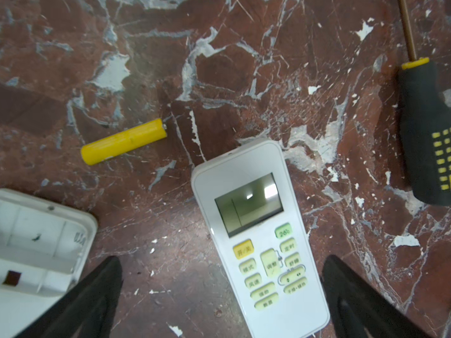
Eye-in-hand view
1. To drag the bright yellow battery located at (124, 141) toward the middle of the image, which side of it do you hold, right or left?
right
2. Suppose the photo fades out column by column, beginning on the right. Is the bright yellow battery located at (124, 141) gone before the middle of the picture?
no
